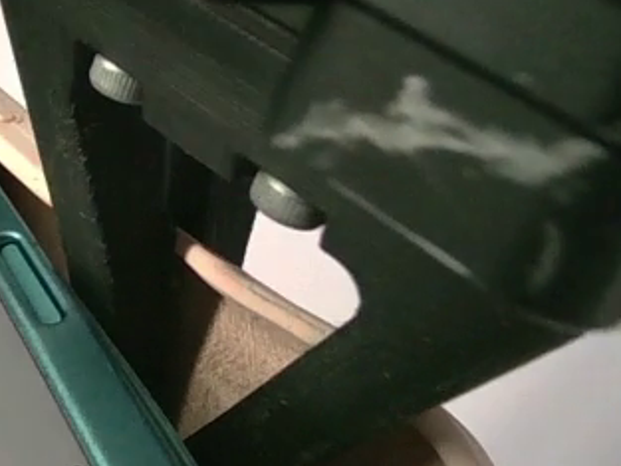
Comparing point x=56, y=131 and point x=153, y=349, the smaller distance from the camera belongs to point x=56, y=131.
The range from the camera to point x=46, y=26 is 8.0 centimeters.
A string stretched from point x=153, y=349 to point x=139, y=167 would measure 2.8 centimeters.
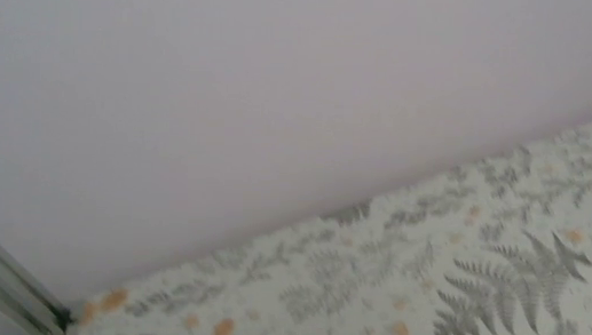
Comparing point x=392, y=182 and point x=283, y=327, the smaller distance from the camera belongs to point x=283, y=327.
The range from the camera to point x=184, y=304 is 49.9 centimeters.
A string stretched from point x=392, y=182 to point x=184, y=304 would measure 25.1 centimeters.
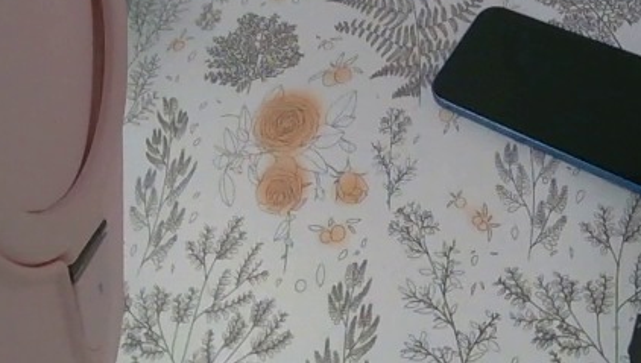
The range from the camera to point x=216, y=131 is 38.5 centimeters.
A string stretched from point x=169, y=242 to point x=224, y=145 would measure 6.3 centimeters.
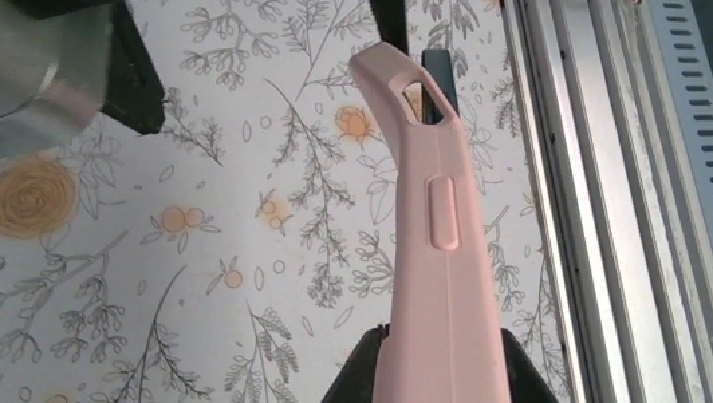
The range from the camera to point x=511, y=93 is 35.3 centimeters.
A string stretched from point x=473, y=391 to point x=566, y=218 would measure 29.8 centimeters.
